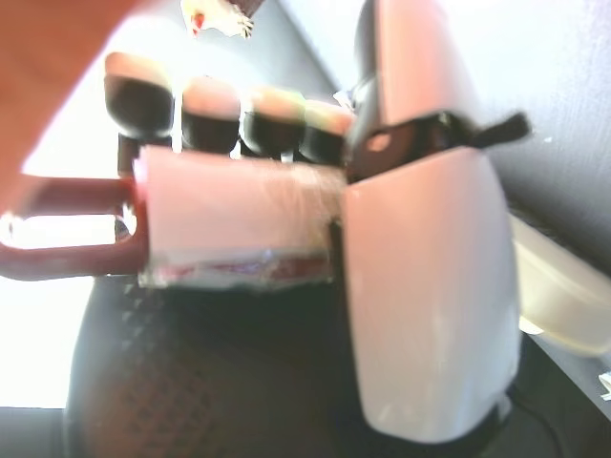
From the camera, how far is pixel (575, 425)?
56.8 centimetres
